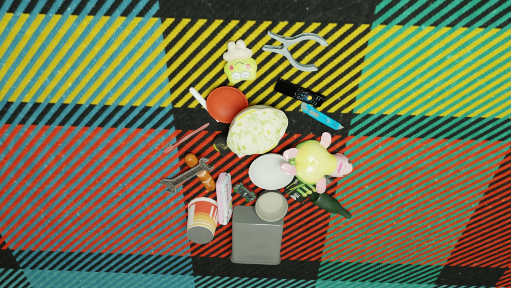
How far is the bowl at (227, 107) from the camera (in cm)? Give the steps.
Opposite edges: (211, 117), (239, 90)
Real size across the view ≈ 11.3 cm
Apparent size = sqrt((239 - 211)^2 + (117 - 90)^2) = 39 px
Focal length ≈ 370 px
Distance from the camera = focal length * real size / apparent size = 370 * 11.3 / 39 = 107.2 cm
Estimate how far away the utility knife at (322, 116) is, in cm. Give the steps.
Opposite edges: (300, 104), (341, 129)
Real size across the view ≈ 14.2 cm
Apparent size = sqrt((341 - 300)^2 + (129 - 104)^2) = 48 px
Distance from the camera = focal length * real size / apparent size = 370 * 14.2 / 48 = 109.5 cm
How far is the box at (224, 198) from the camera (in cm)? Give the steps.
Opposite edges: (223, 172), (225, 225)
Real size across the view ≈ 18.4 cm
Apparent size = sqrt((225 - 223)^2 + (225 - 172)^2) = 53 px
Distance from the camera = focal length * real size / apparent size = 370 * 18.4 / 53 = 128.5 cm
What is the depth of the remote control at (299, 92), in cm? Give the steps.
Opposite edges: (276, 83), (323, 102)
Real size across the view ≈ 14.6 cm
Apparent size = sqrt((323 - 276)^2 + (102 - 83)^2) = 51 px
Distance from the camera = focal length * real size / apparent size = 370 * 14.6 / 51 = 105.9 cm
